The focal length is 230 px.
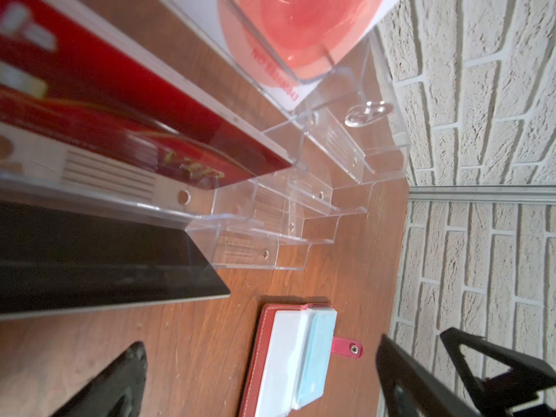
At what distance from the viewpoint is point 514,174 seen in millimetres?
606

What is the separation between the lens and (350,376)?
41.6 cm

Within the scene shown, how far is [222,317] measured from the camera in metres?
0.17

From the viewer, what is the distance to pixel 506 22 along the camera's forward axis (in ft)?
1.08

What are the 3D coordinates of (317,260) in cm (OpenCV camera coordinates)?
(4.6, 6.0, 28.7)

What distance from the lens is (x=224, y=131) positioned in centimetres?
7.3

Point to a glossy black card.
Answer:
(61, 253)

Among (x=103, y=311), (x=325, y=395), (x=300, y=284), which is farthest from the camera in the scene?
(x=325, y=395)

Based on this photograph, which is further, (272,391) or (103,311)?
(272,391)

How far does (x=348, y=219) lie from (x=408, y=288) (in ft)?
1.61

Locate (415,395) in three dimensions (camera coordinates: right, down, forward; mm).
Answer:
(41, 52, 71)

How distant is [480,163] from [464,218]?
169mm

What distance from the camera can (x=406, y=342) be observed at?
2.193ft

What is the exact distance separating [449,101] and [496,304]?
484 millimetres

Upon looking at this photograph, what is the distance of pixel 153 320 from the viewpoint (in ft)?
0.42

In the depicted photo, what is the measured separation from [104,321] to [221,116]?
4.37 inches

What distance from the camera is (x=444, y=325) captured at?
0.64 metres

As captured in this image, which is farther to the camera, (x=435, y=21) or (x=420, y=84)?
(x=420, y=84)
